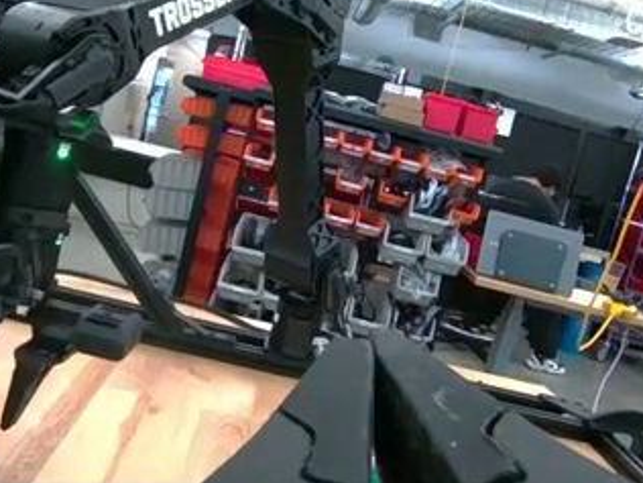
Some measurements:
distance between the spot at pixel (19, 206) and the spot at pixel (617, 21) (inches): 199.8
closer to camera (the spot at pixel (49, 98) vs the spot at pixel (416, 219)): spot at pixel (49, 98)
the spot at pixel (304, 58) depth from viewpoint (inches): 23.1
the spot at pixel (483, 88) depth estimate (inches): 192.0
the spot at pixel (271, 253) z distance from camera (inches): 28.1
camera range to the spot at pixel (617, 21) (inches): 183.7
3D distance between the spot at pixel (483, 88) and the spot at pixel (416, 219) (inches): 115.6
